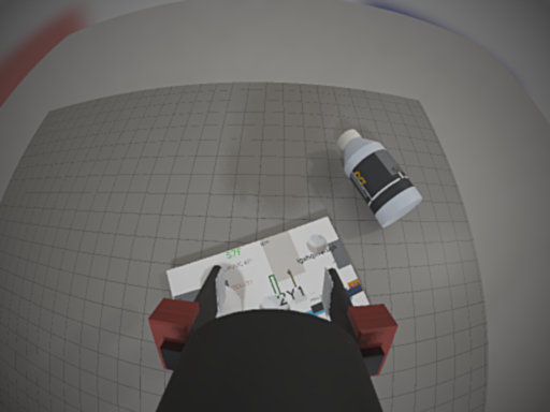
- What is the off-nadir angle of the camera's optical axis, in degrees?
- 27°.
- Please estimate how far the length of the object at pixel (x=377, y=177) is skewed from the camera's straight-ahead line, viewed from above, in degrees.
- 28°.
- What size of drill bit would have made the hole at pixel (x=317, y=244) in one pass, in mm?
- 22 mm.
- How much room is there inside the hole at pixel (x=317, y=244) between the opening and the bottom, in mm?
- 9 mm.
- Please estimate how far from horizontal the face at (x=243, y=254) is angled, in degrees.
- 0°.
